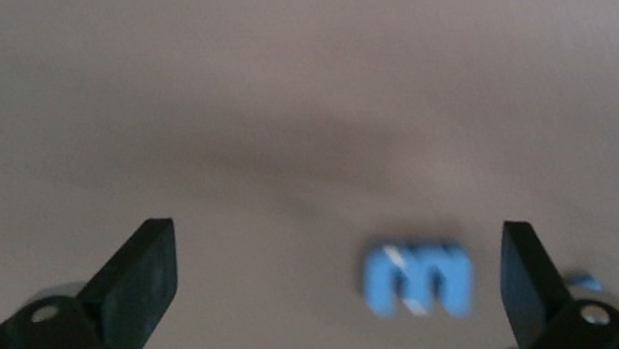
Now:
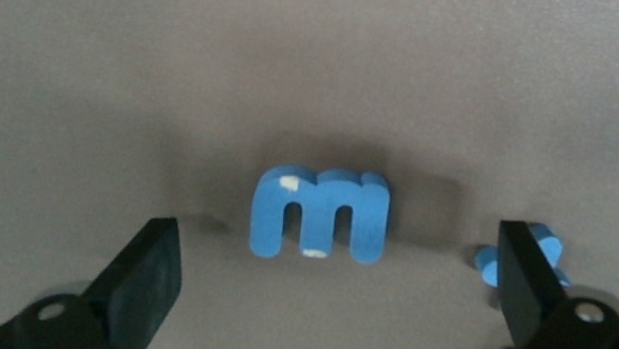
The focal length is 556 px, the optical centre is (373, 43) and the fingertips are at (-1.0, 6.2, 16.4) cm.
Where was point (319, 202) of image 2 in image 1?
[417, 271]
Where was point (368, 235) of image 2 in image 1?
[458, 294]
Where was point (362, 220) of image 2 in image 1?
[452, 282]
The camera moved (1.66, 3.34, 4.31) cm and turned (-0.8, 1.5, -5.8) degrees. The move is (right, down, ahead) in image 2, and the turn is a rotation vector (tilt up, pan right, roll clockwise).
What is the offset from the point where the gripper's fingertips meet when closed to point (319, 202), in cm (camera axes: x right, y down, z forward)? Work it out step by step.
Match in image 1: (417, 271)
Lens distortion: small
Without the rotation = (417, 271) rotated by (0.8, -1.5, 5.8) degrees = (379, 264)
Parallax in y = 264 - 202 = 62 px
Pixels from centre = 264 - 43 = 221 px
Depth = (focal length × move down - pixels from centre × move ahead) / parallax = (556 × 3.34 - 221 × 4.31) / 62 = (1857.04 - 952.51) / 62 = 904.53 / 62 = 14.6 cm
Right of the camera = (x - centre x) × depth / focal length = (319 - 373) × 14.6 / 556 = -1.4 cm
Down from the camera = (y - centre y) × depth / focal length = (202 - 43) × 14.6 / 556 = 4.2 cm
From the fingertips = (right, down, depth) - fingertips = (-1.4, 4.2, 14.6) - (-1.0, 6.2, 16.4) = (-0.4, -2.0, -1.8) cm
Would closing now pinch that exact spot? no
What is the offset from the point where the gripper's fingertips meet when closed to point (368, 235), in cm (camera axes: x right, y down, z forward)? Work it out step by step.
Match in image 1: (458, 294)
Lens distortion: small
Without the rotation = (458, 294) rotated by (0.8, -1.5, 5.8) degrees = (418, 290)
Parallax in y = 290 - 235 = 55 px
Pixels from centre = 290 - 43 = 247 px
Depth = (focal length × move down - pixels from centre × move ahead) / parallax = (556 × 3.34 - 247 × 4.31) / 55 = (1857.04 - 1064.57) / 55 = 792.47 / 55 = 14.4 cm
Right of the camera = (x - centre x) × depth / focal length = (368 - 373) × 14.4 / 556 = -0.1 cm
Down from the camera = (y - centre y) × depth / focal length = (235 - 43) × 14.4 / 556 = 5.0 cm
From the fingertips = (right, down, depth) - fingertips = (-0.1, 5.0, 14.4) - (-1.0, 6.2, 16.4) = (0.9, -1.2, -2.0) cm
Would closing now pinch that exact spot? maybe
